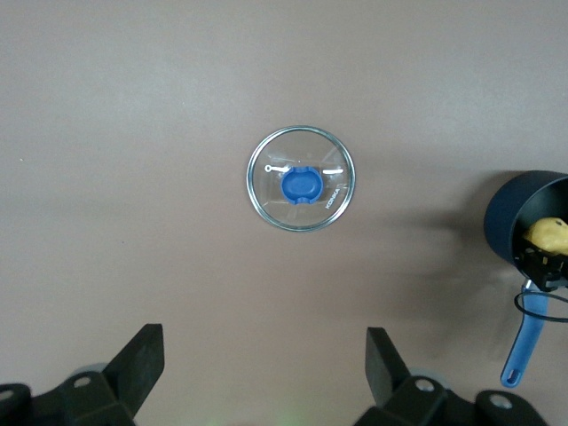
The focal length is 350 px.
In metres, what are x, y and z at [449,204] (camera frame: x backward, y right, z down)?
(-0.563, 0.268, -0.020)

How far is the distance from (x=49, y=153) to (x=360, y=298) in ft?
1.895

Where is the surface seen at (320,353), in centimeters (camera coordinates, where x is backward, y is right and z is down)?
(-64.0, 6.3, 25.5)

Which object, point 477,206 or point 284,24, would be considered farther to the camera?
point 477,206

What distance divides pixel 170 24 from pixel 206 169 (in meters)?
0.219

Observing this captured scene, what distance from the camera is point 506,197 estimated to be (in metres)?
0.519

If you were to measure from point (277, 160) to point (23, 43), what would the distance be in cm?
42.0

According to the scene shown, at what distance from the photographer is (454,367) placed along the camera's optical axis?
0.641 meters

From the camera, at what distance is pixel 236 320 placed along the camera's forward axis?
24.63 inches

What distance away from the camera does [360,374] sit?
2.131 ft

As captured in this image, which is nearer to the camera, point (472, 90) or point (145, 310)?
point (472, 90)

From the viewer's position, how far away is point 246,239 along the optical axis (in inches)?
23.08

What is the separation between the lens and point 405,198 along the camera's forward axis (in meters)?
0.563

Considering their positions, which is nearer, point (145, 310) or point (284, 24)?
point (284, 24)

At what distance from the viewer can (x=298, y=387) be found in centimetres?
66.0

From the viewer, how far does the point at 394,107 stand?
527 mm

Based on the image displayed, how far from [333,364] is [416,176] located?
1.232 feet

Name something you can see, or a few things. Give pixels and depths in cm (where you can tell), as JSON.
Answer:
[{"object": "pot", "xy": [515, 222]}, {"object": "potato", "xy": [548, 233], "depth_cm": 47.4}, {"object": "lid", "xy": [302, 179], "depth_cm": 50.1}]
